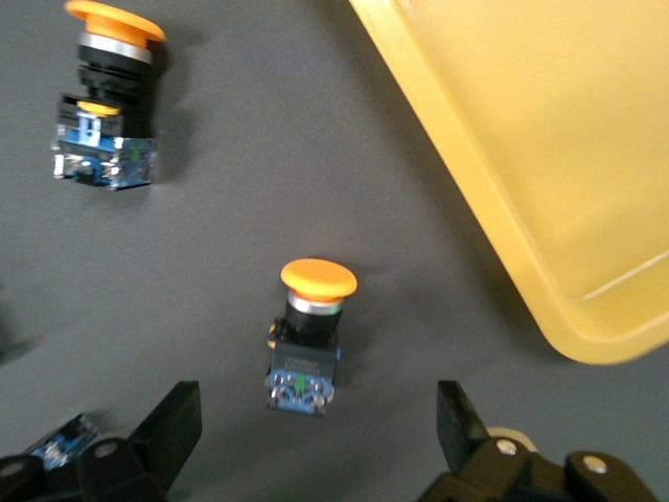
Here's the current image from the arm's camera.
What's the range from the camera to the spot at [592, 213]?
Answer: The camera is 8.5 inches from the spot at [592, 213].
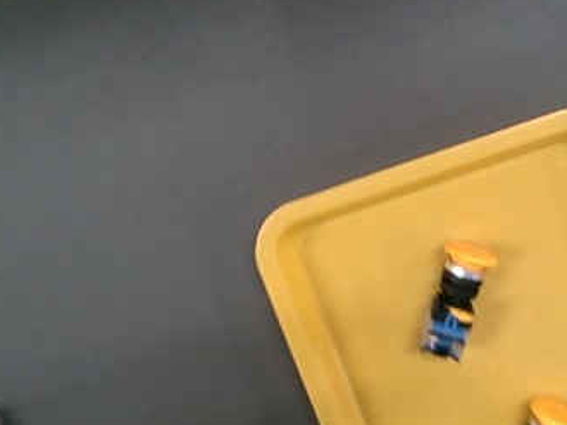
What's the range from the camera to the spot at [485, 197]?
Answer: The camera is 18.4 inches from the spot at [485, 197].
